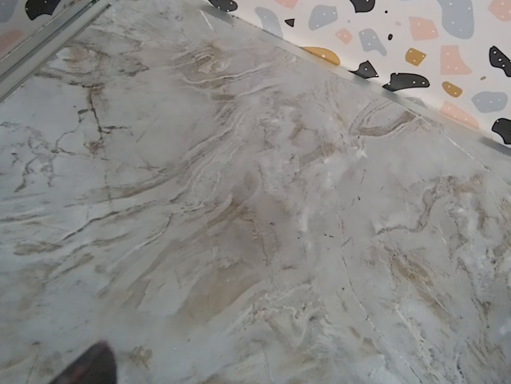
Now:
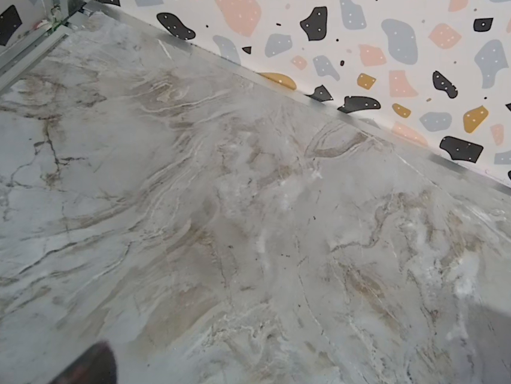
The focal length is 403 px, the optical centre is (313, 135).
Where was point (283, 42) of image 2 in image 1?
[328, 14]
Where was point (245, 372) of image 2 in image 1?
[286, 354]
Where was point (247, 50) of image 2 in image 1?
[290, 23]
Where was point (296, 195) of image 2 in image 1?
[340, 174]
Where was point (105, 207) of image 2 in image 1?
[147, 177]
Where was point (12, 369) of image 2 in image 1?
[55, 334]
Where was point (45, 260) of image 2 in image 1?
[87, 228]
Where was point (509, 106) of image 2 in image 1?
out of view
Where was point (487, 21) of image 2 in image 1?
out of view
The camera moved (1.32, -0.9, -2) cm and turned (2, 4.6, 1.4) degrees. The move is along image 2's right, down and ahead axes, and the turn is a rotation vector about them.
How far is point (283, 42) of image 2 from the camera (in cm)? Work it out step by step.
Same point in image 1: (328, 14)
Lens distortion: small, but non-square pixels can throw off triangulation
Estimated depth ≈ 48.9 cm
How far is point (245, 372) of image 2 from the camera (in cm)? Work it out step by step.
Same point in image 1: (286, 354)
Lens distortion: small, but non-square pixels can throw off triangulation
Estimated depth ≈ 29.2 cm
